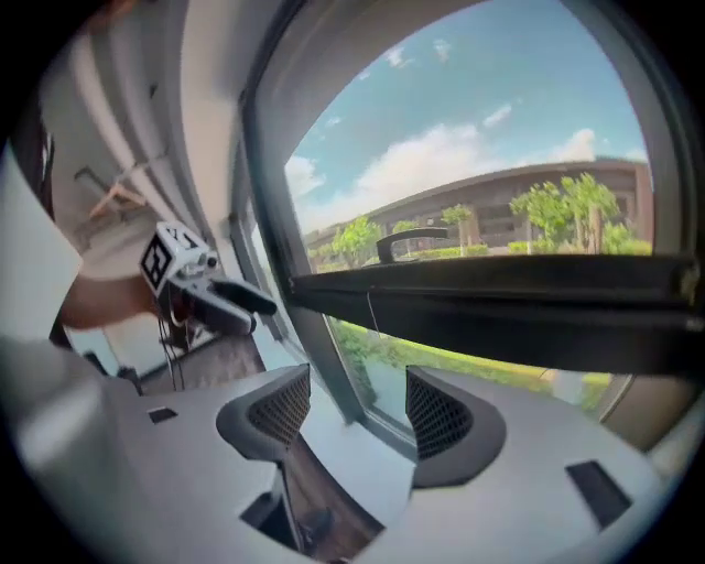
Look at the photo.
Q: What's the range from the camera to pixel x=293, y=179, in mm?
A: 433 millimeters
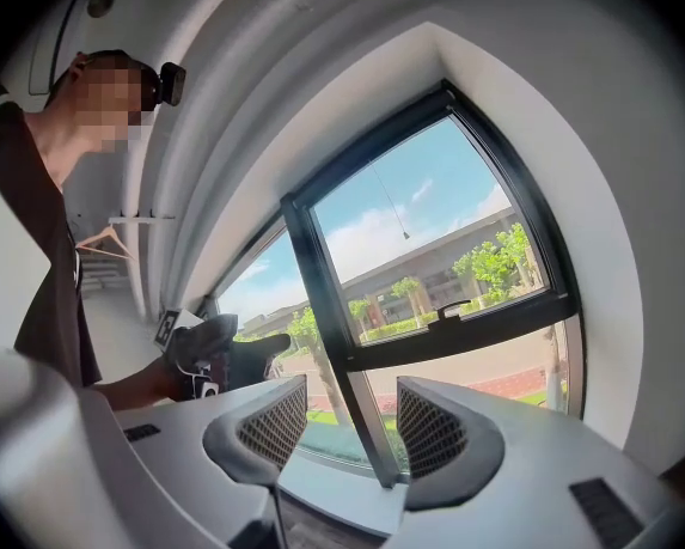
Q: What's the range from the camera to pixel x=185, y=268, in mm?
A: 1171 millimeters
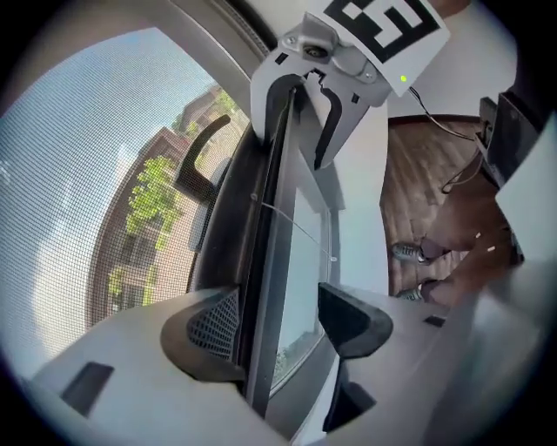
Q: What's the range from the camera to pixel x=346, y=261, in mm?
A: 759 millimeters
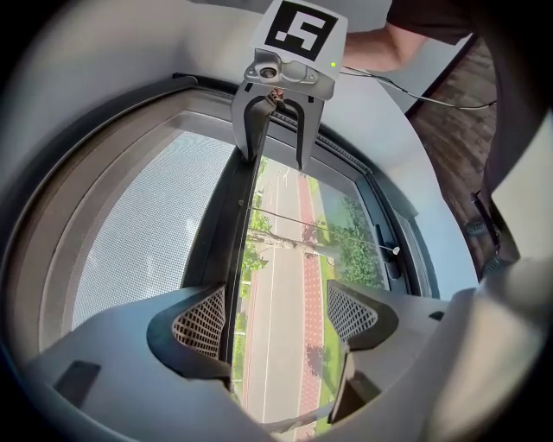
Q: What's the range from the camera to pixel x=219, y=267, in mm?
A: 105 millimeters
